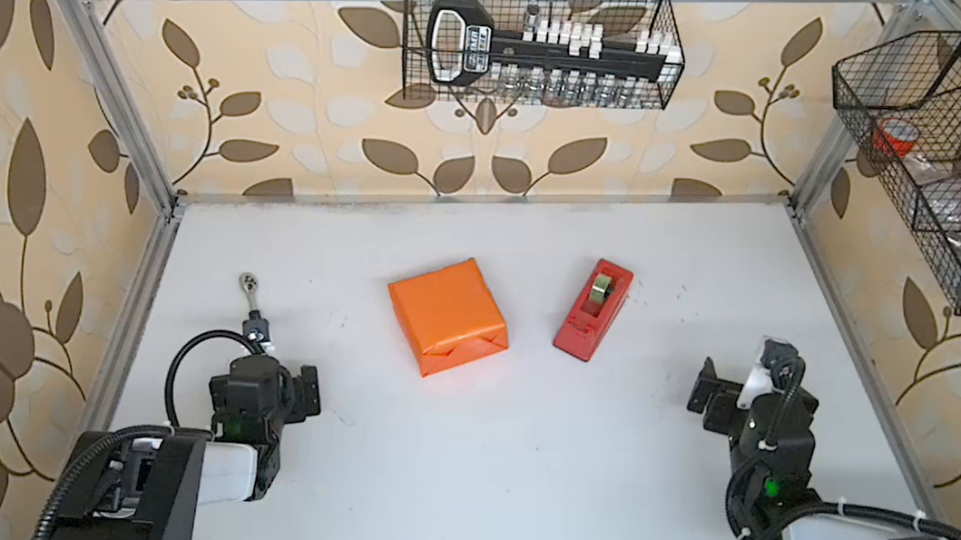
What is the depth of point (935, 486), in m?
0.93
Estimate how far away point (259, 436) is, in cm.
75.1
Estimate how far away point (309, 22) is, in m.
0.99
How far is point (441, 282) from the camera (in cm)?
101.4
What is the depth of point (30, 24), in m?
0.89
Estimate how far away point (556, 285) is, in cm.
106.9
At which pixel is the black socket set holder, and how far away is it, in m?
(462, 42), 0.852 m
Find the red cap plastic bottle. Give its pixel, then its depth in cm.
(951, 195), 80.3 cm
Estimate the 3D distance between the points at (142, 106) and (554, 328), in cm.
77.1
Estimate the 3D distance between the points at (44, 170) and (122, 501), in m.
0.59
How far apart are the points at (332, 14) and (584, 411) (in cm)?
69.1
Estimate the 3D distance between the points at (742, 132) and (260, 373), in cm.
88.1
